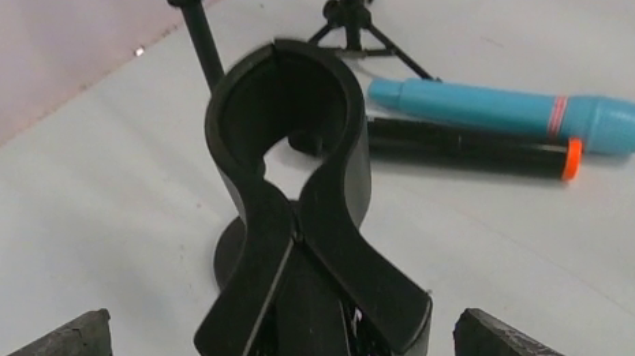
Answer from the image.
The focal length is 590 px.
Is the teal microphone on the gripper's right or left side? Tell me briefly.
Going by the photo, right.

What's the approach-axis offset to the teal microphone from the fingertips? Tell me briefly.
29.5 cm forward.

